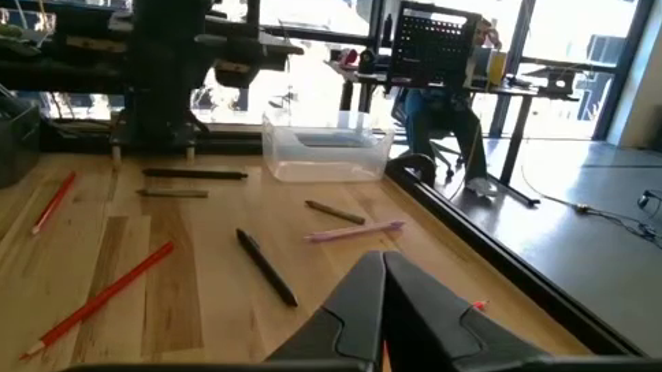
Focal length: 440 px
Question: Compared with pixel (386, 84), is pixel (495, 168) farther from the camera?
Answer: yes

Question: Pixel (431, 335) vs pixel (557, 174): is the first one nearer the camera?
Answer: yes

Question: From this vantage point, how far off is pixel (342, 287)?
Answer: 8 cm

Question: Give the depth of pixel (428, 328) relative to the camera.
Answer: 7 cm

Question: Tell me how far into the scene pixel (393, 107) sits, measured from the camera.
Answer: 376 cm

